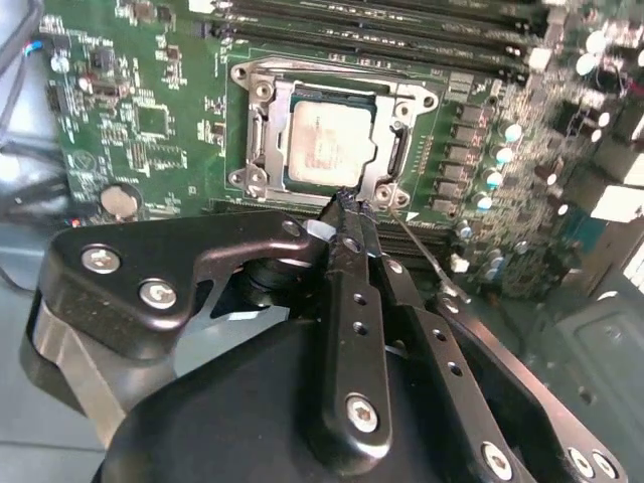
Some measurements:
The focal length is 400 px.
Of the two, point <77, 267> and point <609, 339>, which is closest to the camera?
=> point <77, 267>
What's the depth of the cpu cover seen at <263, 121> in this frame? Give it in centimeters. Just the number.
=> 20.0
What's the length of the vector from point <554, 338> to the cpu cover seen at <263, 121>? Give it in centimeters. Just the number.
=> 19.4
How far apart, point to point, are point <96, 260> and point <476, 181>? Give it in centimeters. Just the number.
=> 20.2
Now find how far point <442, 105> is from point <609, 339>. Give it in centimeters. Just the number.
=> 14.2
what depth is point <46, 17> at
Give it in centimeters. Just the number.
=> 18.1
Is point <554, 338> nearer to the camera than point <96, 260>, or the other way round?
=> point <96, 260>
